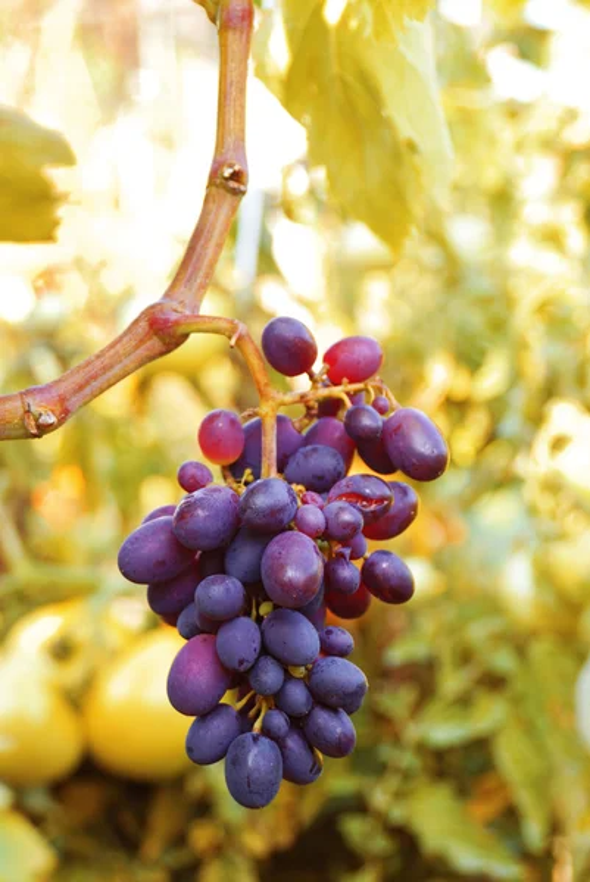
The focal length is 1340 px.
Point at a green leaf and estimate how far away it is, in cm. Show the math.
Pixel: (456, 834)
Edges: (409, 796), (518, 879)
Size in the image = √((518 − 409)² + (879 − 796)²) = 137 px
Actual size ≈ 7.9 cm
Depth = focal length × actual size / size in the image = 1340 × 7.9 / 137 = 77.3 cm
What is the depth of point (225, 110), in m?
0.427
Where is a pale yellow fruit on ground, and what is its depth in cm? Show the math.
Pixel: (137, 712)
Edges: (134, 778), (144, 634)
Size in the image = √((144 − 134)² + (778 − 634)²) = 144 px
Actual size ≈ 8.7 cm
Depth = focal length × actual size / size in the image = 1340 × 8.7 / 144 = 81.0 cm
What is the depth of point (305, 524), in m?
0.408
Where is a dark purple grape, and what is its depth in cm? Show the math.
Pixel: (197, 676)
Edges: (190, 715), (205, 634)
Size in the image = √((205 − 190)² + (715 − 634)²) = 82 px
Actual size ≈ 2.5 cm
Depth = focal length × actual size / size in the image = 1340 × 2.5 / 82 = 40.9 cm
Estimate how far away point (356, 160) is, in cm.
52.5
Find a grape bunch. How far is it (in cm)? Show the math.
Pixel: (283, 565)
Edges: (234, 798), (345, 340)
Size in the image = √((345 − 234)² + (798 − 340)²) = 471 px
Actual size ≈ 14.7 cm
Depth = focal length × actual size / size in the image = 1340 × 14.7 / 471 = 41.8 cm
